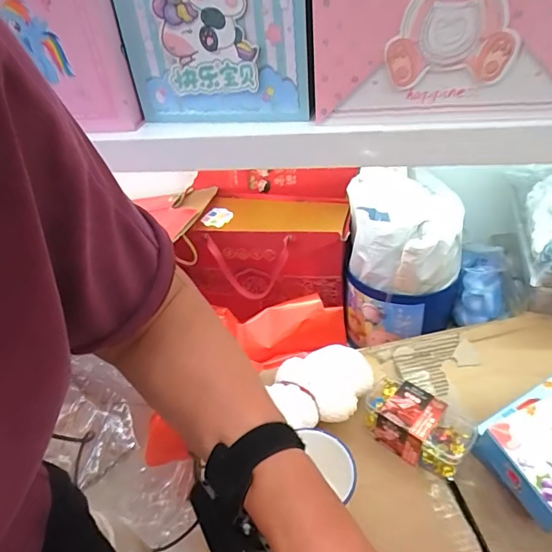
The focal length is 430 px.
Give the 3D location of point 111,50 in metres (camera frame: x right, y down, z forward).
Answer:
(-0.214, -0.293, 0.561)

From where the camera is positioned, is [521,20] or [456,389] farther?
[456,389]

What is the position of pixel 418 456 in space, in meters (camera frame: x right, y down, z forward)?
(0.161, 0.204, 0.487)

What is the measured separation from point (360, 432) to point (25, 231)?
0.461 metres

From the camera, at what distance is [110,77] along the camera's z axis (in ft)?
1.881

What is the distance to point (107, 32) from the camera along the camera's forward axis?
55.2 centimetres

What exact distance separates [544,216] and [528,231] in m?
0.034

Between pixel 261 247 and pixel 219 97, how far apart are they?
267mm

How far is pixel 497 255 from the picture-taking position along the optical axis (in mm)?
684

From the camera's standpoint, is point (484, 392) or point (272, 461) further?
point (484, 392)

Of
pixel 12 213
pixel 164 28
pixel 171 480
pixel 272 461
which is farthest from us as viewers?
pixel 171 480

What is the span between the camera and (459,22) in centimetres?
46.1

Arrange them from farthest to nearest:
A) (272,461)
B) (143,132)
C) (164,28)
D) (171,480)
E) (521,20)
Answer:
1. (171,480)
2. (143,132)
3. (164,28)
4. (521,20)
5. (272,461)

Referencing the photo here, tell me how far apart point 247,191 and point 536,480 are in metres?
0.648

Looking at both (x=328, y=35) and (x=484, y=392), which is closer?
(x=328, y=35)

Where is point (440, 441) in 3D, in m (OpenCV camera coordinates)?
(0.184, 0.186, 0.484)

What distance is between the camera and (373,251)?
66.2 cm

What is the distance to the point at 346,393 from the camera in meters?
0.507

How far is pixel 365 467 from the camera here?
0.491 metres

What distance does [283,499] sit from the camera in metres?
0.248

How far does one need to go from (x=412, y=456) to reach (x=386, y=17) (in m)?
0.452

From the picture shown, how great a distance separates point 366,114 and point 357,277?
0.904 feet

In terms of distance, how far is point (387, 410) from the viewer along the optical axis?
49.5 cm
